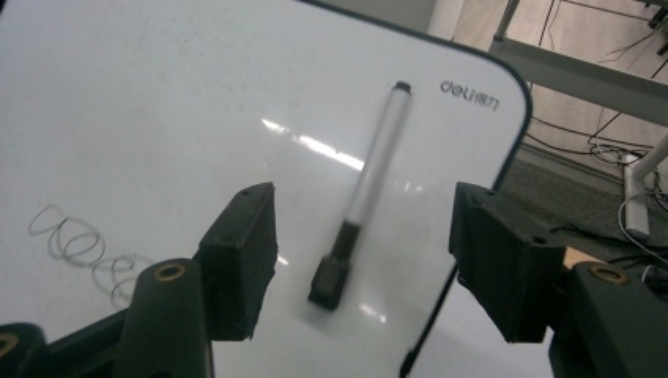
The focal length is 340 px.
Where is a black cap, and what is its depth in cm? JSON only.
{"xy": [330, 281], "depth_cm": 17.1}
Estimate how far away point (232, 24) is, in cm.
21.4
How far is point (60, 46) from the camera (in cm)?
25.4
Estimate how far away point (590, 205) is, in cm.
138.3
